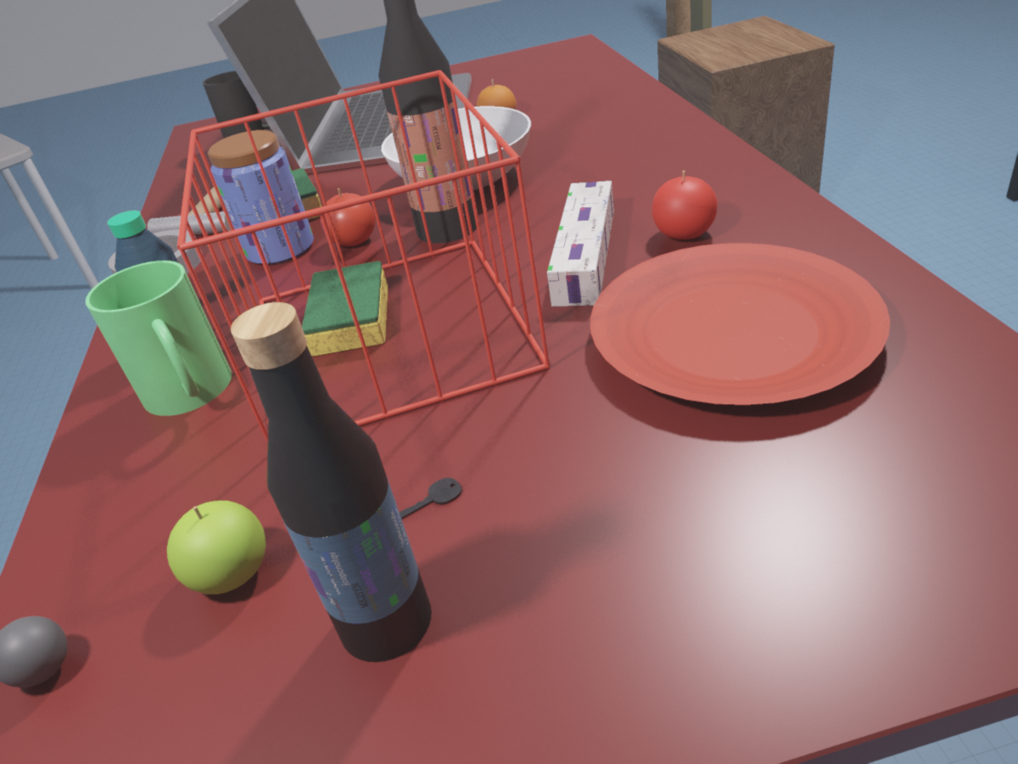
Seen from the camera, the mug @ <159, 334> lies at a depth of 25.2 inches.
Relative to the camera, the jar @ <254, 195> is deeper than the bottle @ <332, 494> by 18.7 inches.
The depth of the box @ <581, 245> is 30.1 inches.
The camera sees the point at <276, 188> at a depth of 34.4 inches.
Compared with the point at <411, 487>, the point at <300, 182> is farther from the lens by 16.9 inches.
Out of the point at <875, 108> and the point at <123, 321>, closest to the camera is the point at <123, 321>.
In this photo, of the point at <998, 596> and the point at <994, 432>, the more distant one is the point at <994, 432>.
